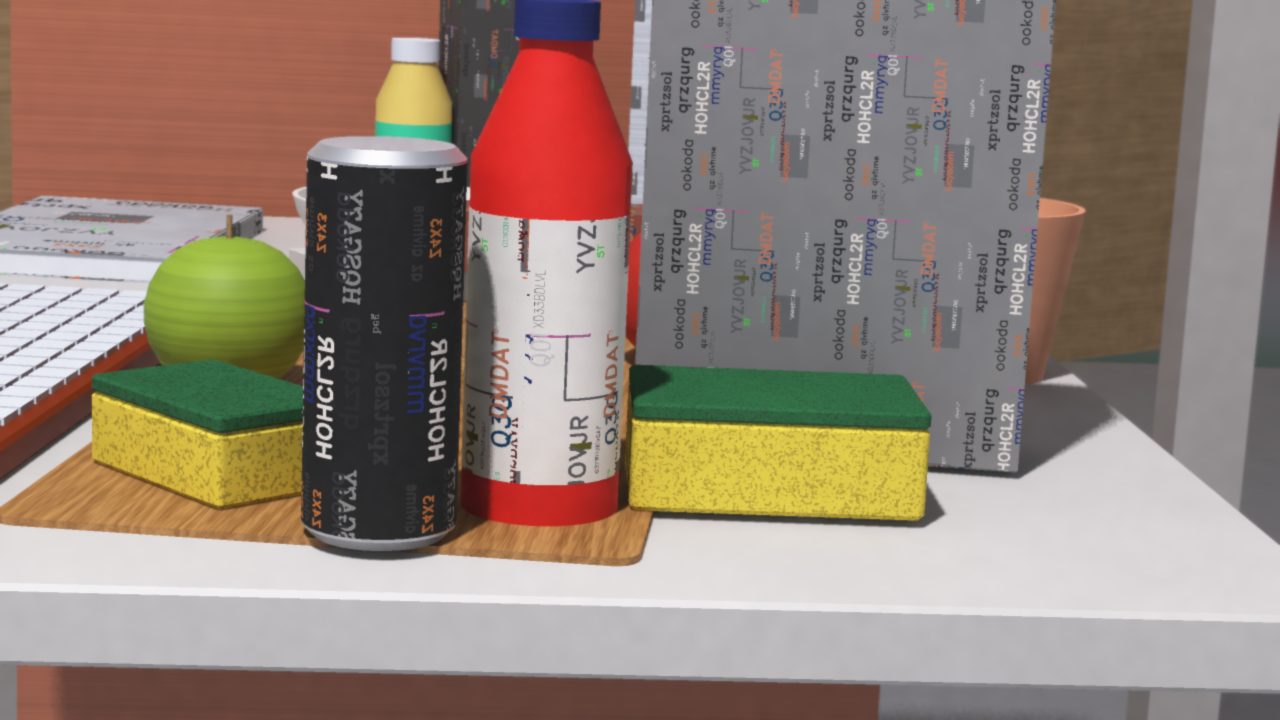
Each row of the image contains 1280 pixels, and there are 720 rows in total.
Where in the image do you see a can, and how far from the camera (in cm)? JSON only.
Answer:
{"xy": [382, 341], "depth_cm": 73.7}

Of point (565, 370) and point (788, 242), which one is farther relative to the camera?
point (788, 242)

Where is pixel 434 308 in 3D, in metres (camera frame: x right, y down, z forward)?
(-0.068, -0.017, 0.742)

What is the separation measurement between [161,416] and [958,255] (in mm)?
313

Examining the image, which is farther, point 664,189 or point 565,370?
point 664,189

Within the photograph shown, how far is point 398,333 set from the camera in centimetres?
73.7

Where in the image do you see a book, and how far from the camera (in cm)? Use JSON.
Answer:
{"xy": [109, 235], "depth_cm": 131.6}

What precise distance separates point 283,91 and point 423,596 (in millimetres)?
910

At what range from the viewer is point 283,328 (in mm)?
959

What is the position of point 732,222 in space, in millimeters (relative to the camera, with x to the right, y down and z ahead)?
(37, -55, 897)

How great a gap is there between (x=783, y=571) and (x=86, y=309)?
17.98 inches

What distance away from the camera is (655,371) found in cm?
86.7

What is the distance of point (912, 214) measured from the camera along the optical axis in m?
0.89

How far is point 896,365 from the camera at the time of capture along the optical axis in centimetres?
90.0

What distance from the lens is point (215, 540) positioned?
0.77 m

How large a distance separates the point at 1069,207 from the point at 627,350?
8.98 inches

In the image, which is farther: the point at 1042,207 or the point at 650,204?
the point at 1042,207

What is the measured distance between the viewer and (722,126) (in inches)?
35.03

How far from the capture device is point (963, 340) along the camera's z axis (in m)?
0.90
